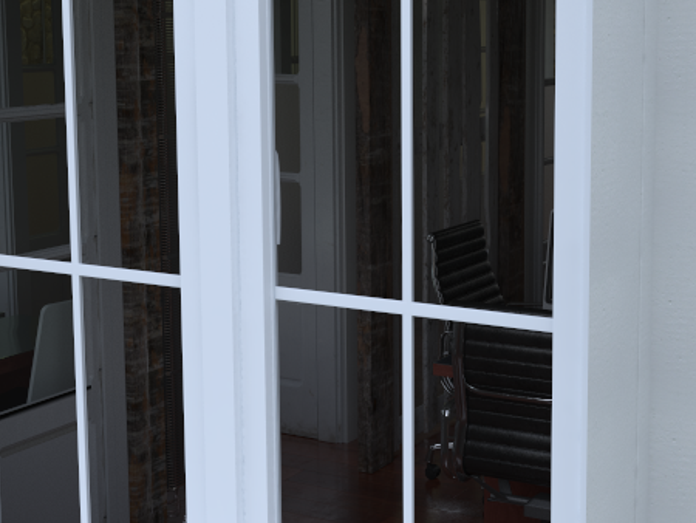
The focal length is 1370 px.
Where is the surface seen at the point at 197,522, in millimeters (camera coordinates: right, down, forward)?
(-275, 479, 2587)

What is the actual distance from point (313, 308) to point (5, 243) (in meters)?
2.19

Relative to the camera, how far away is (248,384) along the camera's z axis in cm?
247

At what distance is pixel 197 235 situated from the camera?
2.48 m

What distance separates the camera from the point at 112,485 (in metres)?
4.52

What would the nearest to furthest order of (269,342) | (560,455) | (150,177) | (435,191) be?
(560,455)
(269,342)
(150,177)
(435,191)

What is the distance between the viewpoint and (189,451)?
8.42 feet

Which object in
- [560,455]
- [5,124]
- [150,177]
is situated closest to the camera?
[560,455]

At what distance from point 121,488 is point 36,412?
49cm

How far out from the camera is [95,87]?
4272 mm

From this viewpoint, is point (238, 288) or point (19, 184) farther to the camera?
point (19, 184)

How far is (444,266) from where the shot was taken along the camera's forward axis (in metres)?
5.44

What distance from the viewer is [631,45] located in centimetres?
199

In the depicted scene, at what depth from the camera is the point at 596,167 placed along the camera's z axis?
6.28ft

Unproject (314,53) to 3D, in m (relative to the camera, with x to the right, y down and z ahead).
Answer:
(-0.14, -0.89, 5.84)

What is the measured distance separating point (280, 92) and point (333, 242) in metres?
0.70

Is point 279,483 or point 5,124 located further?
point 5,124

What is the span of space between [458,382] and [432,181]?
6.27 ft

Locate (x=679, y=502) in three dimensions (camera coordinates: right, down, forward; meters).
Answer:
(0.53, 0.39, 2.19)

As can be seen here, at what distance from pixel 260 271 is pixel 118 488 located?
7.61 feet

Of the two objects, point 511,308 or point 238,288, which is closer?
point 238,288

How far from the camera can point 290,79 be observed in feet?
19.5

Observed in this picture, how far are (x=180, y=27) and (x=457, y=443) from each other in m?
2.23
